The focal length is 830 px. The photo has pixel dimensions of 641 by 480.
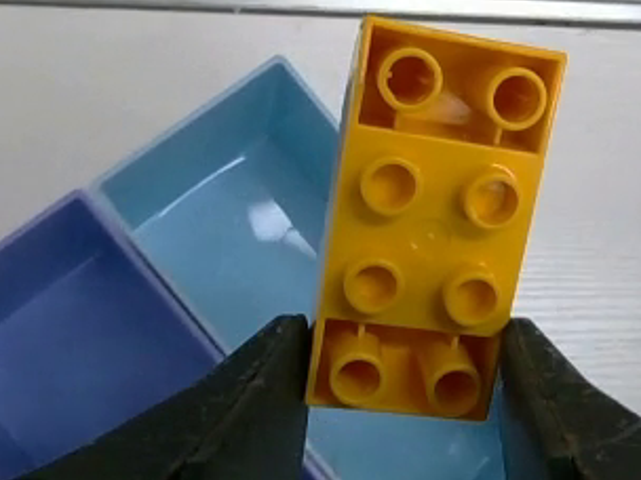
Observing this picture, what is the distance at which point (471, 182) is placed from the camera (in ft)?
0.42

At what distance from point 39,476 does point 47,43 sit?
0.924ft

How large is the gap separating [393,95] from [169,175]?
0.17 metres

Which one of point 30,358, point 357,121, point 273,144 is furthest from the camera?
point 273,144

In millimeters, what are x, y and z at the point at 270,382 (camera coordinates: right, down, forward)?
(-7, 20, 117)

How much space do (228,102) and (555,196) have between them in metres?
0.15

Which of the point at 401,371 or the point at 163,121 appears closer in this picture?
the point at 401,371

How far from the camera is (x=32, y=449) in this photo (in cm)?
30.1

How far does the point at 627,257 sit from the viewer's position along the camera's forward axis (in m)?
0.34

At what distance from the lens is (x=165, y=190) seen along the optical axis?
304mm

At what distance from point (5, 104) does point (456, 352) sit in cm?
24.8

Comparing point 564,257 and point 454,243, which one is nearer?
point 454,243

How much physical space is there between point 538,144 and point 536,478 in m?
0.06

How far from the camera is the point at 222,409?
101mm

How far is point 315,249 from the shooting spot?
1.067 feet

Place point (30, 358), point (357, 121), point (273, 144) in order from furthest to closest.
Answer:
point (273, 144)
point (30, 358)
point (357, 121)

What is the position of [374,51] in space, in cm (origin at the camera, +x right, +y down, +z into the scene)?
(0.9, -3.0, 13.1)

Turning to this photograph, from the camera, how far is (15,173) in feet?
1.06

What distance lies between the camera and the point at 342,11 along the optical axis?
14.26 inches

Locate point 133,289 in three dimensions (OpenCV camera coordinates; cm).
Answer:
(-6.7, 1.8, 31.5)

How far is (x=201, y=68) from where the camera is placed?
13.41 inches
